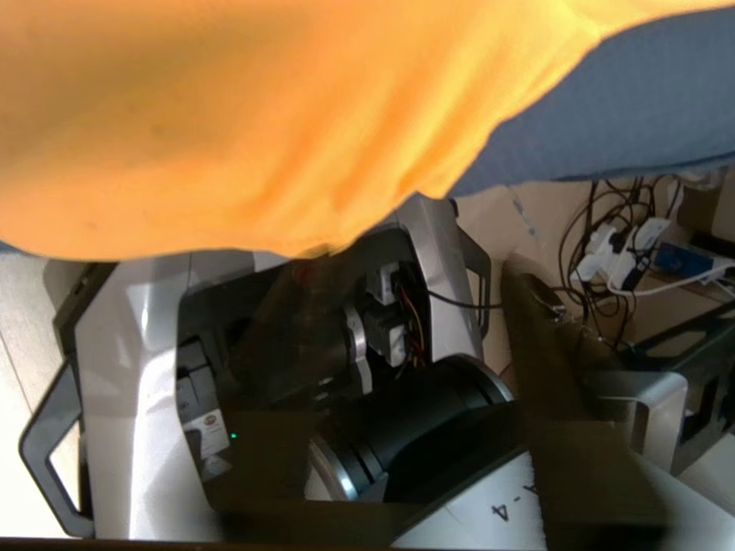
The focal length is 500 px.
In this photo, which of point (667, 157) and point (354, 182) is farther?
point (667, 157)

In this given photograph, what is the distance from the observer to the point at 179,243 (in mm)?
152

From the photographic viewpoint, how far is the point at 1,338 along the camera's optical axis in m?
0.603

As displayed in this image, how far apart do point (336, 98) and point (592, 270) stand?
1138 mm

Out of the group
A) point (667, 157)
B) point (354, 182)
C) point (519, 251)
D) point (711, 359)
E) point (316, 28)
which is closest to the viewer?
point (316, 28)

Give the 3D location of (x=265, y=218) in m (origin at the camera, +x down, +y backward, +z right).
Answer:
(-0.017, -0.150, -0.030)

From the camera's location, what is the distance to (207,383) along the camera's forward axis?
21.45 inches

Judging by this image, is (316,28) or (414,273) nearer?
(316,28)

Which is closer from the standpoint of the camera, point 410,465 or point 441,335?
point 410,465

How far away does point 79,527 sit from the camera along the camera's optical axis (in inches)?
19.93

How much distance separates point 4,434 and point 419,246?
0.578m

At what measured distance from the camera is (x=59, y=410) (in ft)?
1.505

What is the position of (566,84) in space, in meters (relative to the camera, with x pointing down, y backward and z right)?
(-0.071, -0.186, 0.073)

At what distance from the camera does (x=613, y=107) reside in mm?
214

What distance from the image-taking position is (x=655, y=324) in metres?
1.235

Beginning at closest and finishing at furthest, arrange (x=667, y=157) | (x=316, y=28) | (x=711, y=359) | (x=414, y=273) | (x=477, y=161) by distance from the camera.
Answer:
(x=316, y=28)
(x=477, y=161)
(x=667, y=157)
(x=711, y=359)
(x=414, y=273)

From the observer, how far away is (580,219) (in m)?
1.097

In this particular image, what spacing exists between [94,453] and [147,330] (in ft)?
0.447

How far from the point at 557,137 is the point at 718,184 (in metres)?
1.225

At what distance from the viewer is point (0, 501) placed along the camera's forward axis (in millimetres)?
673

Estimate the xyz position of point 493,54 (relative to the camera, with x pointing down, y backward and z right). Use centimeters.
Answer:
(-6.2, -14.0, 3.5)

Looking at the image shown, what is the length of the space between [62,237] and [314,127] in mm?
71

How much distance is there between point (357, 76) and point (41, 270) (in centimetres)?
60.9
